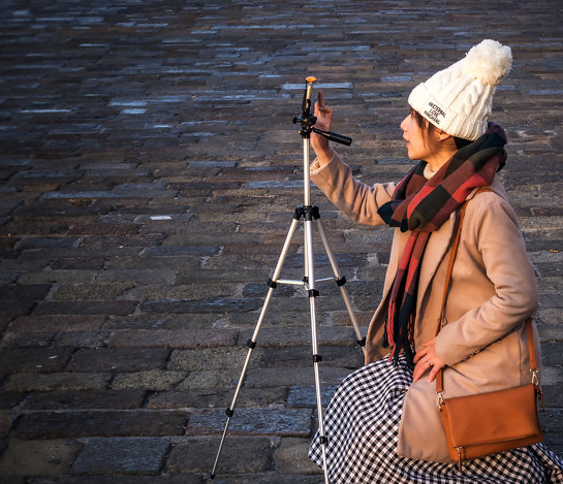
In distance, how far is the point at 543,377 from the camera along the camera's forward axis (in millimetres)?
5267

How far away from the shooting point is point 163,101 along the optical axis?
1214 cm

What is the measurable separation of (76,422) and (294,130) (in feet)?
19.7

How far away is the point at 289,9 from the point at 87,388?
13859 mm

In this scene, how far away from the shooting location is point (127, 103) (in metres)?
12.1

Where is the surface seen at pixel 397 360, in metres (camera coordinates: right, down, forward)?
(0.38, 0.39, 4.35)

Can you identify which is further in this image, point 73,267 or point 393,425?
point 73,267

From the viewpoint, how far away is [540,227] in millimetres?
7673

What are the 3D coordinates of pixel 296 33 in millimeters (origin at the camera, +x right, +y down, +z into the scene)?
(191, -2551, 16212)

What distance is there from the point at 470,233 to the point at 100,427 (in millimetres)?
1671

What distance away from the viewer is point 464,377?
4.05m

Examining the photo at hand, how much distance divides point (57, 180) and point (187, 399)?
437 cm

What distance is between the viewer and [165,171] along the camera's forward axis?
9399mm

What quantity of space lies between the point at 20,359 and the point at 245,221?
8.34 ft

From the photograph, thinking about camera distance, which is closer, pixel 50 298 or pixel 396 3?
pixel 50 298

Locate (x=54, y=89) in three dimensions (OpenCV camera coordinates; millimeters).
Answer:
(-2201, -1482, 12964)

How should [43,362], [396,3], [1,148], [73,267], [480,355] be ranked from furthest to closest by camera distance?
[396,3], [1,148], [73,267], [43,362], [480,355]

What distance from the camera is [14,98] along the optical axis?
12.6 meters

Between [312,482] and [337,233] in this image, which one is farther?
[337,233]

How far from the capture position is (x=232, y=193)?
28.6 feet

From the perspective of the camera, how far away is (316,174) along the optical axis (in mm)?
4366

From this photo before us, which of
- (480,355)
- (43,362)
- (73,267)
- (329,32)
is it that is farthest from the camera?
(329,32)

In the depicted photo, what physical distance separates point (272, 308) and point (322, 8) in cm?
1274
